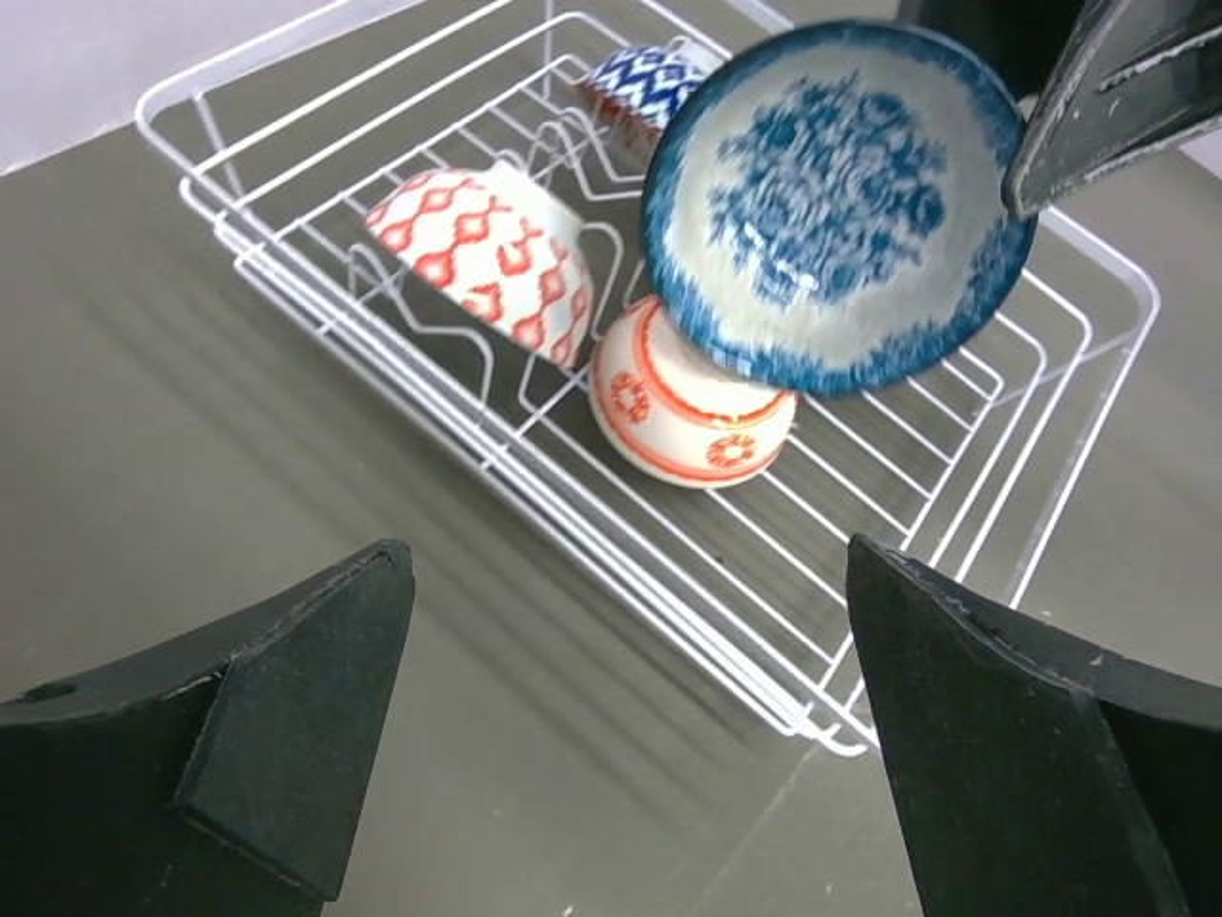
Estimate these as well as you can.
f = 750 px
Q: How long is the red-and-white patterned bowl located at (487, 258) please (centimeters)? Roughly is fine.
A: 9 cm or so.
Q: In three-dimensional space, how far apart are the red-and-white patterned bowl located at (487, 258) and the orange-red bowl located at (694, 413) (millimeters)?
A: Around 118 mm.
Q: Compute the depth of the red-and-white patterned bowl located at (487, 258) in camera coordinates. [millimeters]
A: About 302 mm.
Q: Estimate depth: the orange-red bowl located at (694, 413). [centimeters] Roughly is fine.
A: Roughly 35 cm.
